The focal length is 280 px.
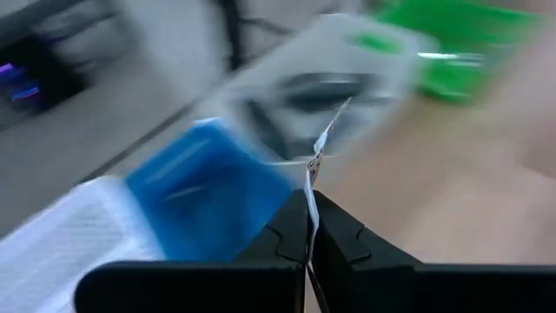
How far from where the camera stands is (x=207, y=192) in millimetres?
310

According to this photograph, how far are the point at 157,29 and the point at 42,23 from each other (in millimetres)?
873

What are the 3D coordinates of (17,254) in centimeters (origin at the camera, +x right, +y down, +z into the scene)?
(-22.1, 8.1, 23.5)

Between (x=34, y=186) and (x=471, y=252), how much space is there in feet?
7.290

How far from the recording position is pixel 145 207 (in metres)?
0.287

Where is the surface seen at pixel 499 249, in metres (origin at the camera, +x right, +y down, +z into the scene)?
(0.175, 0.072, 0.221)

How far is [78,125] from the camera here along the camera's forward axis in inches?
78.87

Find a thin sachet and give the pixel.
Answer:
[322, 138]

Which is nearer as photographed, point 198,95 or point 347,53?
point 347,53

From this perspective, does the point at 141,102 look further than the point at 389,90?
Yes

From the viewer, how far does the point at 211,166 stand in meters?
0.326

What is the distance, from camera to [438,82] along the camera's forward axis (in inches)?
12.00

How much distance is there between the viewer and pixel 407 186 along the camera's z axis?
0.270 meters

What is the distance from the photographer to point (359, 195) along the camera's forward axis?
276mm

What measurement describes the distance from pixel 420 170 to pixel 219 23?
2.620 metres

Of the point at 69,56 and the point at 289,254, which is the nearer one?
the point at 289,254

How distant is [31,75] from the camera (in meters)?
2.043

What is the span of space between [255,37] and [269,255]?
7.897ft
